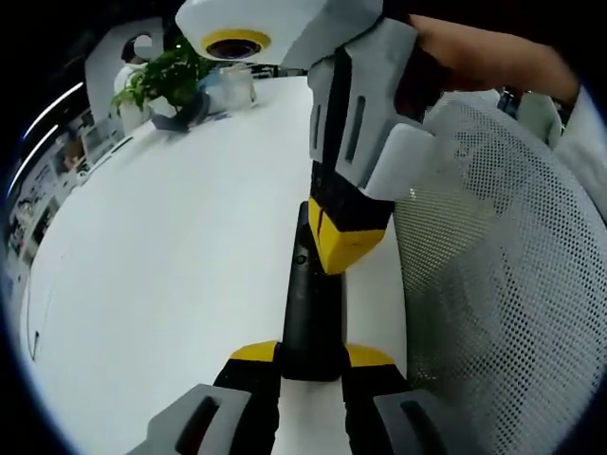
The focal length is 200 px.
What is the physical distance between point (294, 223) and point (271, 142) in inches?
7.54

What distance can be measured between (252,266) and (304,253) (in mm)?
46

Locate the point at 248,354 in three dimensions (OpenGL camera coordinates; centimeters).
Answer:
(-3.1, -5.2, -8.0)

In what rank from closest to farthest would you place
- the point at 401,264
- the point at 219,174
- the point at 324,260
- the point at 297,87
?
the point at 324,260, the point at 401,264, the point at 219,174, the point at 297,87

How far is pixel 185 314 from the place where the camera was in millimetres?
133

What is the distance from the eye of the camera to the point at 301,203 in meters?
0.190

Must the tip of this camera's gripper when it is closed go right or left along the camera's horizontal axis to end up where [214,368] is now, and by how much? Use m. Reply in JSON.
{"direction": "left", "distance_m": 0.068}

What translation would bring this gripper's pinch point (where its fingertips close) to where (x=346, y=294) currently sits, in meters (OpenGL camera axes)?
(0.027, 0.011, -0.023)

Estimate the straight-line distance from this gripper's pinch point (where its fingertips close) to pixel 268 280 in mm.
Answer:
50

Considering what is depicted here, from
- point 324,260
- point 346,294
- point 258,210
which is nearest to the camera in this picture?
point 324,260

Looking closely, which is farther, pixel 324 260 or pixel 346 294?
pixel 346 294

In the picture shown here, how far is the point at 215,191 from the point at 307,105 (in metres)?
0.395

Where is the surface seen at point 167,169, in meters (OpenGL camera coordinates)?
(-0.262, 0.132, -0.271)

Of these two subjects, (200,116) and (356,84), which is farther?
(200,116)

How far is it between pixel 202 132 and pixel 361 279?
0.463 meters

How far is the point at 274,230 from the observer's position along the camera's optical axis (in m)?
0.186

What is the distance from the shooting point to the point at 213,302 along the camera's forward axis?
0.463 ft

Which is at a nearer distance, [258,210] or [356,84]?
[356,84]

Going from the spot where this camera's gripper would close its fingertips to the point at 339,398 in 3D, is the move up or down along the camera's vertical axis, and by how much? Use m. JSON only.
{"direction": "down", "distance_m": 0.051}

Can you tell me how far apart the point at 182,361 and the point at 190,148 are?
37.6 cm

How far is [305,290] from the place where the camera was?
0.443 ft

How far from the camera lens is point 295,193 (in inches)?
8.56

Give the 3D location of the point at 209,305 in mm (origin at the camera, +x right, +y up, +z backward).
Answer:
(-84, -50, -139)

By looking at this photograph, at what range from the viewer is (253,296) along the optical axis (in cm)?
14.6

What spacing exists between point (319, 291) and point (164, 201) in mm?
242

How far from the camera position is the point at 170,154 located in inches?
12.04

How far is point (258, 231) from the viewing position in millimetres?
185
